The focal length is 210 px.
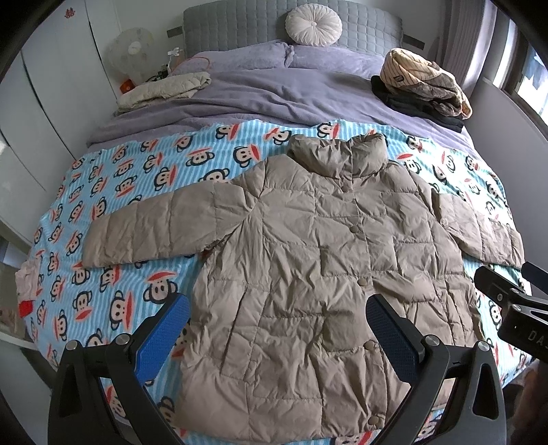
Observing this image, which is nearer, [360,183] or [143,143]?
[360,183]

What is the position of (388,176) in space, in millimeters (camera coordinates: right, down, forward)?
(250, -131, 415)

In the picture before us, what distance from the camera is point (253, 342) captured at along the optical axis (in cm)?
28.6

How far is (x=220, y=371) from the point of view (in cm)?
25.7

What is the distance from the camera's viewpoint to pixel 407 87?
554 mm

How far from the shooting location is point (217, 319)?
11.56 inches

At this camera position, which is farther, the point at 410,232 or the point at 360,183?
the point at 360,183

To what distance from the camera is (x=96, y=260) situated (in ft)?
1.189

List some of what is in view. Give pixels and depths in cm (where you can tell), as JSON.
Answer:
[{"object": "bed", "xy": [239, 99], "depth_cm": 62.2}, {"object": "monkey-print blanket", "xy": [136, 178], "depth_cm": 49.5}, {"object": "grey quilted headboard", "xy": [239, 20]}, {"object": "puffer jacket", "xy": [308, 274], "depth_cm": 33.1}, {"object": "round cushion", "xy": [313, 21]}]

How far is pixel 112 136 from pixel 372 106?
1.040m

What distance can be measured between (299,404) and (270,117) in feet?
2.333

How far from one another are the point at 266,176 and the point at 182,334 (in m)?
0.349

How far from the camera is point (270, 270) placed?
1.121 ft

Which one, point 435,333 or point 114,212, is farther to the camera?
point 114,212

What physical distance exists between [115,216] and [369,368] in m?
0.605

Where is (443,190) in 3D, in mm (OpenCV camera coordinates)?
(470, -123, 453)

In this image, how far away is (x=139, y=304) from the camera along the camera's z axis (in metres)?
0.324

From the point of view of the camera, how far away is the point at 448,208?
1.246 ft
